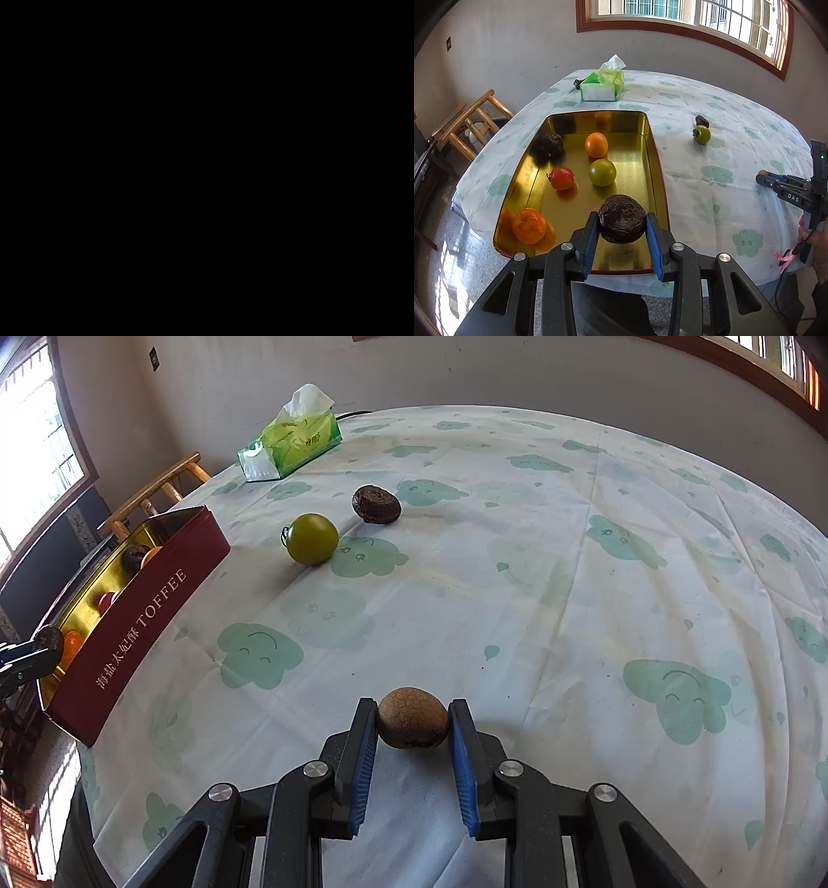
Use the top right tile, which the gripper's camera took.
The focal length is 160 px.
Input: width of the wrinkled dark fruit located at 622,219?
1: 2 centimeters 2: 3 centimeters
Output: 2
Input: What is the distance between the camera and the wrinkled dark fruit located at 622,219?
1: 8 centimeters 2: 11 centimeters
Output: 2
